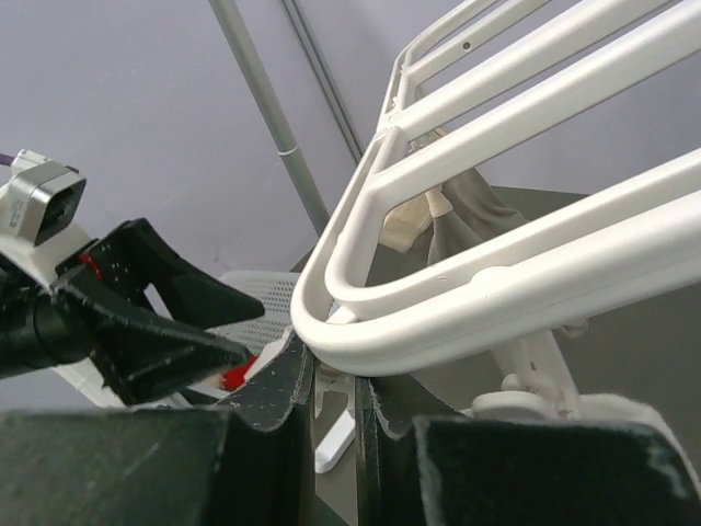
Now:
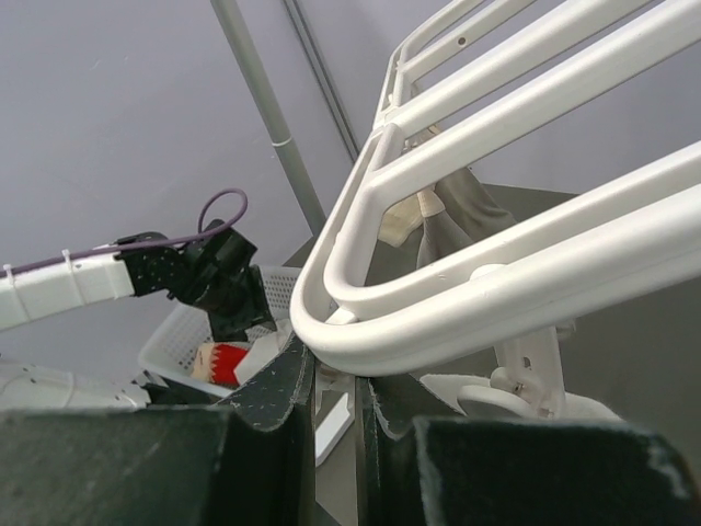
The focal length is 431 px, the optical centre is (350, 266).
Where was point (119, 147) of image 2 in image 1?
[127, 157]
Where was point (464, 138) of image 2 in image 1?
[469, 145]
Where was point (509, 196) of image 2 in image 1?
[517, 198]
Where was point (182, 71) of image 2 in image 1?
[187, 81]
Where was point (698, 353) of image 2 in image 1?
out of view
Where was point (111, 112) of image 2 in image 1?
[118, 123]
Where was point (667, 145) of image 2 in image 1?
[678, 142]
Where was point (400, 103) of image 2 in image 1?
[404, 106]
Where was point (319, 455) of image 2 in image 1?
[330, 462]
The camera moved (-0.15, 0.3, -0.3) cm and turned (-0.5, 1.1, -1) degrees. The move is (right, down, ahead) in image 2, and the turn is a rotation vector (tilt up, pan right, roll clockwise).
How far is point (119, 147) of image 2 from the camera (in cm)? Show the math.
Match in image 1: (127, 157)
Lens distortion: small
Without the rotation = (127, 157) rotated by (0.5, -1.1, 1) degrees = (118, 148)
Disparity in x = 118 - 119 = -1 px, too small to triangulate
Estimated depth: about 79.4 cm
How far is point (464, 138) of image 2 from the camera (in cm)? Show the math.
Match in image 1: (469, 145)
Lens distortion: small
Without the rotation = (469, 145) rotated by (0.5, -1.1, 1) degrees = (463, 144)
Disparity in y = 144 - 138 = 6 px, too small to triangulate
Estimated depth: about 14.9 cm
